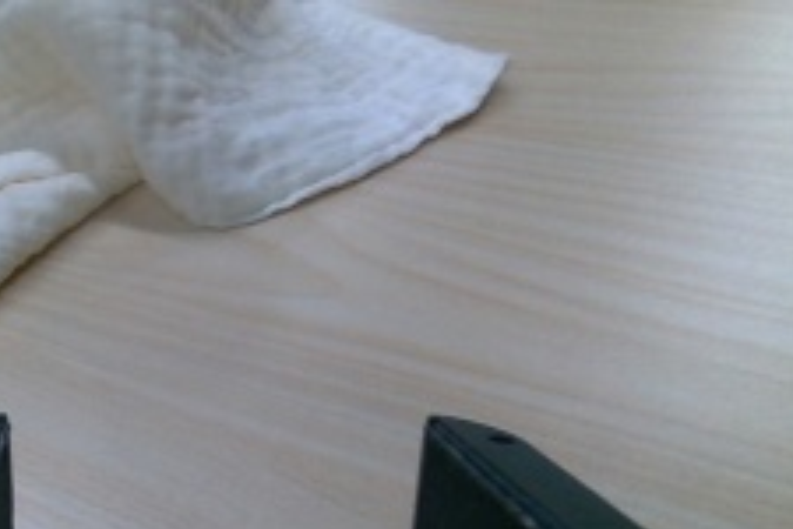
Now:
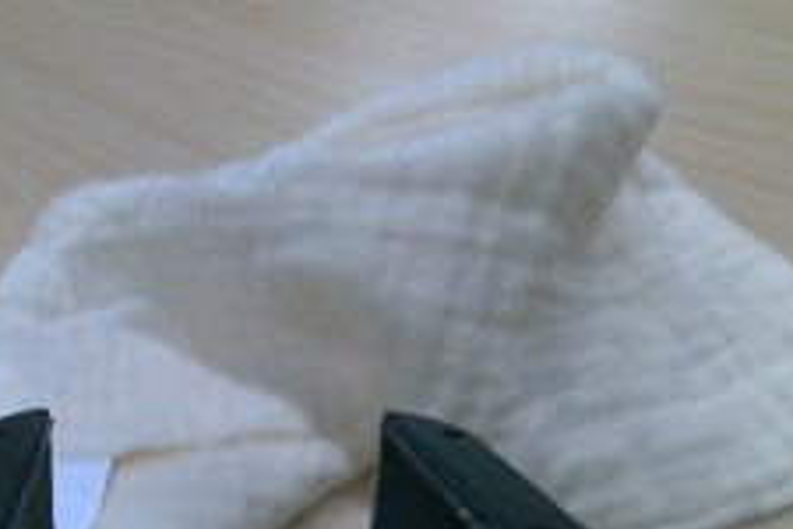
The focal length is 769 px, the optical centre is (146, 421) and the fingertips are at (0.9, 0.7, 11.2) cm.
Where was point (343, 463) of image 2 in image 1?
[89, 187]
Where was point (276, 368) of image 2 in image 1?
[27, 138]
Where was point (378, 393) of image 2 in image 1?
[111, 136]
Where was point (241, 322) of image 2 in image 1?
out of view
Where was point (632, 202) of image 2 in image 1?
[285, 3]
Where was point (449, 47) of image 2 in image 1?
out of view
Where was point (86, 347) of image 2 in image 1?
out of view
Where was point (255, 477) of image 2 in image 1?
[18, 200]
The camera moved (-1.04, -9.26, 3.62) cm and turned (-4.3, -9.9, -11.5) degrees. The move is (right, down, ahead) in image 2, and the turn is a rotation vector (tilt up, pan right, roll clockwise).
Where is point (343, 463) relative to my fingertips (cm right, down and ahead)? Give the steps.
Match in image 1: (89, 187)
Lens distortion: small
Without the rotation = (89, 187) rotated by (4.3, 9.9, 11.5) degrees = (277, 127)
Parallax in y = 127 - 463 = -336 px
Pixels from centre = 127 - 421 = -294 px
Depth = (focal length * move down - pixels from centre * move ahead) / parallax = (769 * (-9.26) - (-294) * 3.62) / (-336) = (-7120.94 - (-1064.28)) / (-336) = -6056.66 / (-336) = 18.0 cm
Right of the camera = (x - centre x) * depth / focal length = (343 - 146) * 18.0 / 769 = 4.6 cm
Down from the camera = (y - centre y) * depth / focal length = (463 - 421) * 18.0 / 769 = 1.0 cm
From the fingertips = (right, down, depth) - fingertips = (4.6, 1.0, 18.0) - (0.9, 0.7, 11.2) = (3.7, 0.3, 6.8) cm
If I closed now, would that point be between the fingertips? no
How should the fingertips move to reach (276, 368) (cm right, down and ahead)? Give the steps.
Match in image 1: (27, 138)
Lens distortion: small
Without the rotation = (27, 138) rotated by (4.3, 9.9, 11.5) degrees = (224, 67)
Parallax in y = 67 - 368 = -301 px
Pixels from centre = 67 - 421 = -354 px
Depth = (focal length * move down - pixels from centre * move ahead) / parallax = (769 * (-9.26) - (-354) * 3.62) / (-301) = (-7120.94 - (-1281.48)) / (-301) = -5839.46 / (-301) = 19.4 cm
Right of the camera = (x - centre x) * depth / focal length = (276 - 146) * 19.4 / 769 = 3.3 cm
Down from the camera = (y - centre y) * depth / focal length = (368 - 421) * 19.4 / 769 = -1.3 cm
From the fingertips = (right, down, depth) - fingertips = (3.3, -1.3, 19.4) - (0.9, 0.7, 11.2) = (2.4, -2.0, 8.2) cm
If I closed now, would that point be between the fingertips? no
